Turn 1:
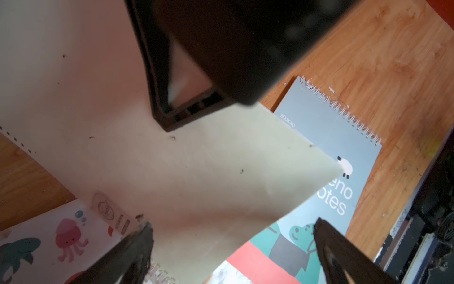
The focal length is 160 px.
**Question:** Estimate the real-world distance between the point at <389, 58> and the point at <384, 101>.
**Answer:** around 2.9 inches

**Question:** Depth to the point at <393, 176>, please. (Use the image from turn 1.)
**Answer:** around 8.9 inches

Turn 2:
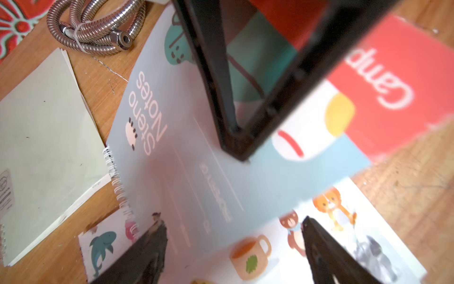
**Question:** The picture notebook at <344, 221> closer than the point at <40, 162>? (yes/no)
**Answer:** yes

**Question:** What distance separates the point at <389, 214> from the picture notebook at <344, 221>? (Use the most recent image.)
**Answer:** around 1.5 inches

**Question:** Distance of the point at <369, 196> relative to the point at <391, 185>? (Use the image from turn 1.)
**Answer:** around 1.7 inches

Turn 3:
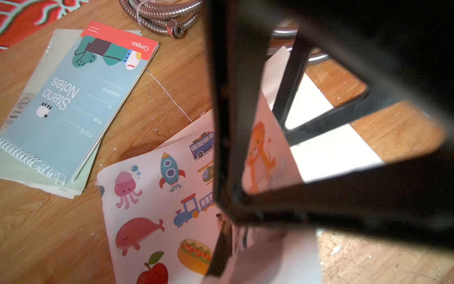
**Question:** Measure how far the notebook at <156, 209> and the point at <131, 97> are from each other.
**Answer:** around 6.6 inches

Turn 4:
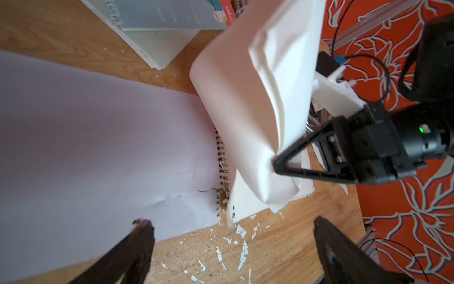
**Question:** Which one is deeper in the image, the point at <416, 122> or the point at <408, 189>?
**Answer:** the point at <408, 189>

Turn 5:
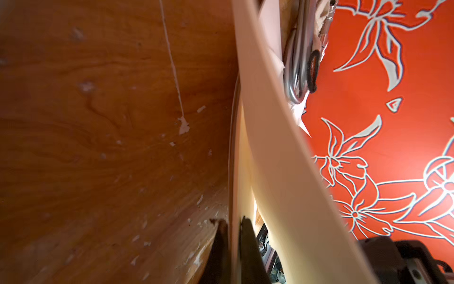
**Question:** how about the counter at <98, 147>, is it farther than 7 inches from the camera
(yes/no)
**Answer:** no

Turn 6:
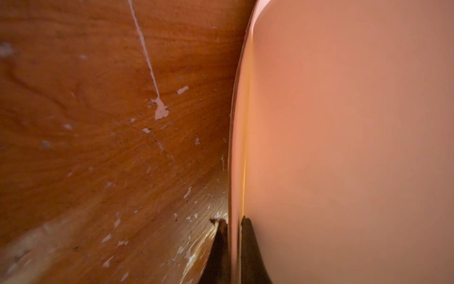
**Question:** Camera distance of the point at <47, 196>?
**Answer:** around 2.6 inches

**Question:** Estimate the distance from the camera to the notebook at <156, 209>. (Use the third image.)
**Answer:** around 7.7 inches

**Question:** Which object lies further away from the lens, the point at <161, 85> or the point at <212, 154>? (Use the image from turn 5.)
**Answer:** the point at <212, 154>

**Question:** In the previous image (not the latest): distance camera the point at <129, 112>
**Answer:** around 3.3 inches

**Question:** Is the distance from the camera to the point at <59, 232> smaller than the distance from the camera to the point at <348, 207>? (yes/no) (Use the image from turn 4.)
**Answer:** yes

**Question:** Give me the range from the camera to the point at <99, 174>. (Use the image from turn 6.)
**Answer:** around 3.2 inches

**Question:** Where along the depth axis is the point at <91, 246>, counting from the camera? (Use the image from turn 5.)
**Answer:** around 3.3 inches

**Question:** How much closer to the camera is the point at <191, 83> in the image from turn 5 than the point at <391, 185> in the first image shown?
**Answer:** 4.3 inches

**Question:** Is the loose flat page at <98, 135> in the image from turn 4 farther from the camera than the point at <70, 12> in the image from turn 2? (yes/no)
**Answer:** no

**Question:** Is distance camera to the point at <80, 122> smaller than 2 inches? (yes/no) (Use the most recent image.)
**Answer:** no

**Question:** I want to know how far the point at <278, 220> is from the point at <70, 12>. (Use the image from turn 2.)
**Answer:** around 16.9 inches

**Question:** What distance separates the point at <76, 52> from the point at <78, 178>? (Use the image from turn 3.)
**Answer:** around 8.8 inches

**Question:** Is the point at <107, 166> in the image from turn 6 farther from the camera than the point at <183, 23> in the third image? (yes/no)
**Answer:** no

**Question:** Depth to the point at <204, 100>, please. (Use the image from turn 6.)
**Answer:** around 5.2 inches

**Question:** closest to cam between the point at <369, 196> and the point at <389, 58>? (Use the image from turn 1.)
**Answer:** the point at <369, 196>

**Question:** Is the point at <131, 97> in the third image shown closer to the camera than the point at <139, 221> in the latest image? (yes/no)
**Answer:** no

